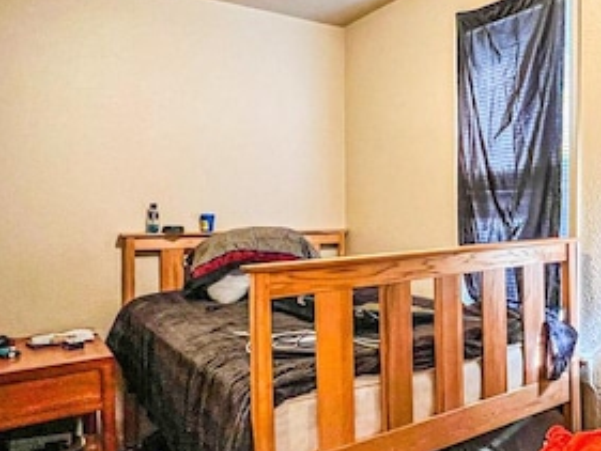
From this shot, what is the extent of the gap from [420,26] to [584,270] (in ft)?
5.75

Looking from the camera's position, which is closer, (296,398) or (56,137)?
(296,398)

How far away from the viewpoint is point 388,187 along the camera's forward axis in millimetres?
3552

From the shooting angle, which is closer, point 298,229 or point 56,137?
point 56,137

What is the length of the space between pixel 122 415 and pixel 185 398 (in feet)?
4.37

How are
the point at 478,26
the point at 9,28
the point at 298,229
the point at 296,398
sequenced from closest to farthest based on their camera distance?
the point at 296,398 < the point at 478,26 < the point at 9,28 < the point at 298,229

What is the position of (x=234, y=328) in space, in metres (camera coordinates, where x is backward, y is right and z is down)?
(-2.43, -0.24, 0.42)

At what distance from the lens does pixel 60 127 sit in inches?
129

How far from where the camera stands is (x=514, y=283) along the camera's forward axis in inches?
96.8

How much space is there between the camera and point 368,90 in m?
3.73

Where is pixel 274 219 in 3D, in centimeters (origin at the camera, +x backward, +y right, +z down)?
(-381, -13, -4)

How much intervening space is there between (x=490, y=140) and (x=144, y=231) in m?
1.98

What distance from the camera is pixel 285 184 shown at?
3829 mm

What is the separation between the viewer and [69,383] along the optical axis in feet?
8.36

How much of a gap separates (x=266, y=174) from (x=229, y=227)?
415mm

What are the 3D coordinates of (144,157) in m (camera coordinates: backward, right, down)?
(-3.46, -0.82, -0.38)

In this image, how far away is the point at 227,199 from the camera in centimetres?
366

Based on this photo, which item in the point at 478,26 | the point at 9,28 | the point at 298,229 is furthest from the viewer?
the point at 298,229

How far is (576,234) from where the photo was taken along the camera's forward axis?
7.40 ft

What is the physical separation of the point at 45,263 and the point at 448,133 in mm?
2193

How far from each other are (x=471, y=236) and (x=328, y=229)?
4.37ft

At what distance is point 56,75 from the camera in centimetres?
327
